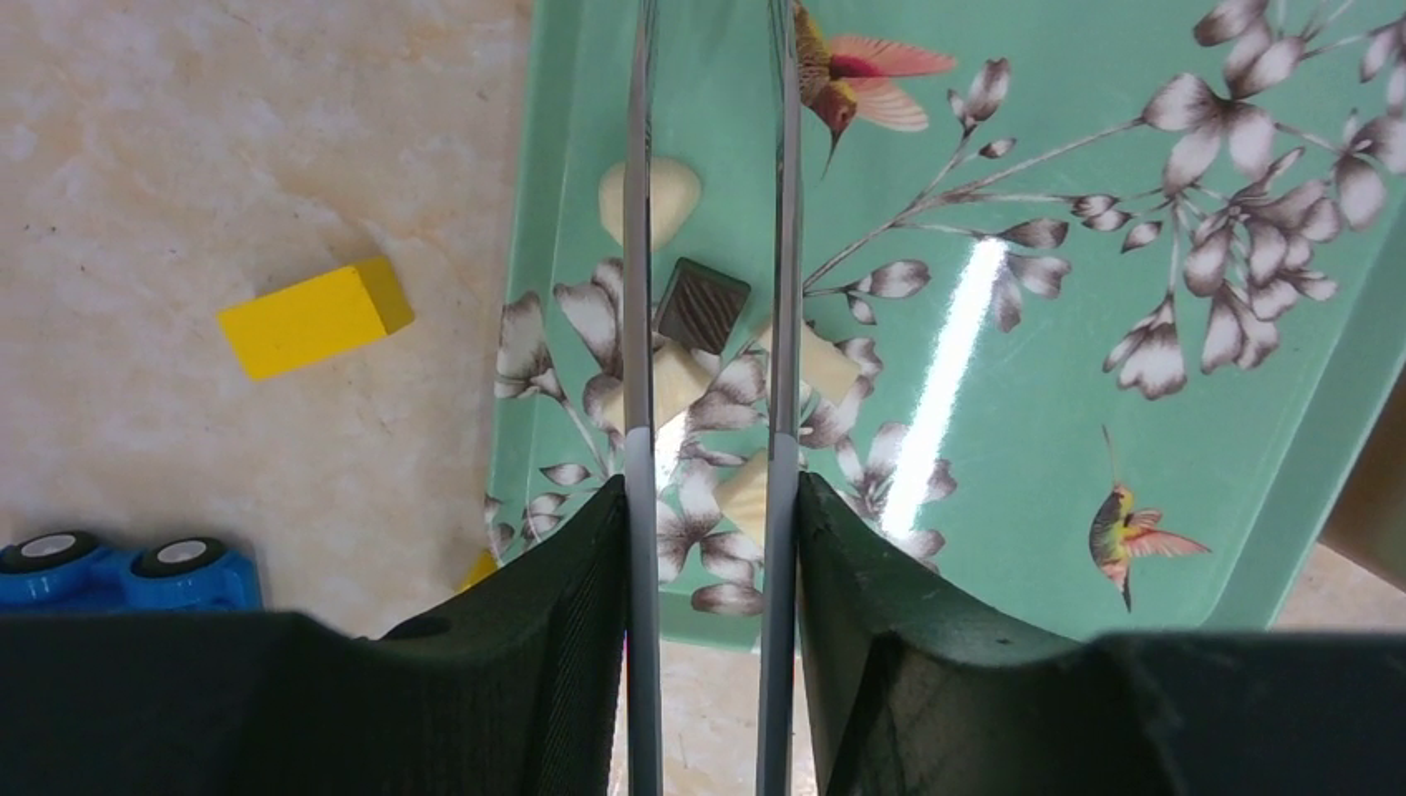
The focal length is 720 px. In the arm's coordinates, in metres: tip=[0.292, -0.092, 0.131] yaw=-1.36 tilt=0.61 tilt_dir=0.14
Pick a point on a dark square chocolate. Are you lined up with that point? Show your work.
Dark square chocolate: at (705, 297)
Where the gripper would land, going straight down: (701, 379)
Offset right in the picture ≈ 0.001 m
Offset up in the picture ≈ 0.028 m
Picture right, in the arm's axes = (cos(yaw), sin(yaw)) = (cos(-1.36), sin(-1.36)) = (0.209, -0.978)
Picture up, in the arm's axes = (-sin(yaw), cos(yaw)) = (0.978, 0.209)
Move = offset right × picture right + offset up × picture up = 0.001 × (0.209, -0.978) + 0.028 × (0.978, 0.209) = (0.028, 0.005) m
Target = tip + move = (0.292, -0.092) + (0.028, 0.005) = (0.320, -0.087) m
Distance to move = √(0.028² + 0.005²) = 0.028 m
Lined up (within 0.02 m)? 0.028 ≥ 0.02, so no
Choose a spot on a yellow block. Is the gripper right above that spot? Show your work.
Yellow block: at (339, 310)
Where the gripper would land, going straight down: (701, 379)
Offset right in the picture ≈ -0.115 m
Offset up in the picture ≈ 0.026 m
Picture right, in the arm's axes = (cos(yaw), sin(yaw)) = (cos(-1.36), sin(-1.36)) = (0.209, -0.978)
Picture up, in the arm's axes = (-sin(yaw), cos(yaw)) = (0.978, 0.209)
Move = offset right × picture right + offset up × picture up = -0.115 × (0.209, -0.978) + 0.026 × (0.978, 0.209) = (0.001, 0.118) m
Target = tip + move = (0.292, -0.092) + (0.001, 0.118) = (0.293, 0.026) m
Distance to move = √(0.001² + 0.118²) = 0.118 m
Lined up (within 0.02 m)? 0.118 ≥ 0.02, so no
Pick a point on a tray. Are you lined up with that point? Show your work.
Tray: at (1100, 256)
Where the gripper would land, going straight down: (701, 379)
Offset right in the picture ≈ 0.139 m
Offset up in the picture ≈ 0.041 m
Picture right, in the arm's axes = (cos(yaw), sin(yaw)) = (cos(-1.36), sin(-1.36)) = (0.209, -0.978)
Picture up, in the arm's axes = (-sin(yaw), cos(yaw)) = (0.978, 0.209)
Move = offset right × picture right + offset up × picture up = 0.139 × (0.209, -0.978) + 0.041 × (0.978, 0.209) = (0.069, -0.127) m
Target = tip + move = (0.292, -0.092) + (0.069, -0.127) = (0.361, -0.219) m
Distance to move = √(0.069² + (-0.127)²) = 0.145 m
Lined up (within 0.02 m)? 0.145 ≥ 0.02, so no
